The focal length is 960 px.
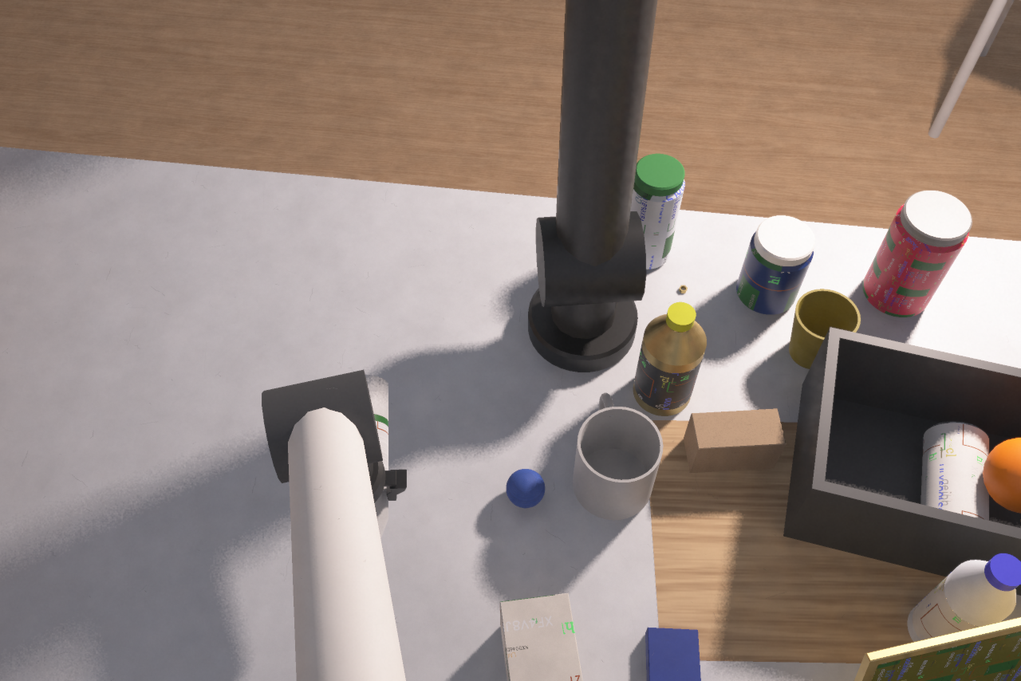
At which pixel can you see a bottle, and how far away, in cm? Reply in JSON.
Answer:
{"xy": [967, 598], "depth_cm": 87.0}

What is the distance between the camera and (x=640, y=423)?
1.029m

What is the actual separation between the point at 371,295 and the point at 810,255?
1.769 feet

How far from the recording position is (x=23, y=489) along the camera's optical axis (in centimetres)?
107.1

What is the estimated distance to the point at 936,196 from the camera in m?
1.113

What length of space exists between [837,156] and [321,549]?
2.190 meters

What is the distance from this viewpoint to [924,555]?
3.247 ft

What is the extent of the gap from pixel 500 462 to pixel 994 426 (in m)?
0.564

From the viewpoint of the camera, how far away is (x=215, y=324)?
3.928 ft

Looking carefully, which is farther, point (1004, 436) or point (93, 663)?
point (1004, 436)

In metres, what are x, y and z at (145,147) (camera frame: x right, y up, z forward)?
(-0.933, 0.493, 2.454)

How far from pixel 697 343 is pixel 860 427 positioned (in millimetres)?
240

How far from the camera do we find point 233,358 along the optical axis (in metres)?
1.169

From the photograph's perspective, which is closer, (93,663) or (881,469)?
(93,663)

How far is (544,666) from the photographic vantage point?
88.9cm

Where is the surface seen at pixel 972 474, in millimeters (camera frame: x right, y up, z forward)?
(485, -140, 1006)

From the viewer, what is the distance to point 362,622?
49.2 cm

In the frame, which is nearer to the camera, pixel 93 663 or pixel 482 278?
pixel 93 663

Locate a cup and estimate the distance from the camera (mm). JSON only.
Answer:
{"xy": [818, 320], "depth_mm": 1165}
